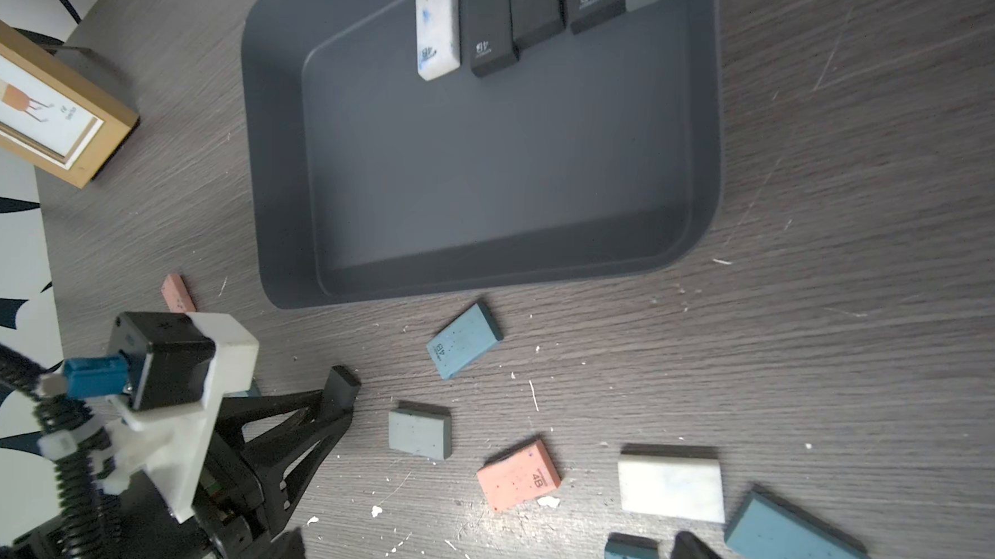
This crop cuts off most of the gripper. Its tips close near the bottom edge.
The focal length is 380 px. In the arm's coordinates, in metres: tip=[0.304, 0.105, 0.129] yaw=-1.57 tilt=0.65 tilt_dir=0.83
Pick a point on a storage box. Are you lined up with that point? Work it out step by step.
Storage box: at (278, 169)
Where the gripper would land, going straight down: (607, 428)
Gap right in the image ≈ -0.223 m
Gap up in the image ≈ 0.152 m
Image right, in the arm's axes = (cos(yaw), sin(yaw)) = (cos(-1.57), sin(-1.57)) = (0.001, -1.000)
Image up, in the arm's axes = (-sin(yaw), cos(yaw)) = (1.000, 0.001)
Move = gap right · image right + gap up · image up = -0.223 · (0.001, -1.000) + 0.152 · (1.000, 0.001) = (0.152, 0.223) m
New position = tip + move = (0.304, 0.105) + (0.152, 0.223) = (0.456, 0.328) m
Distance to move = √(0.152² + 0.223²) = 0.270 m
Lined up (within 0.02 m)? 0.270 ≥ 0.02, so no
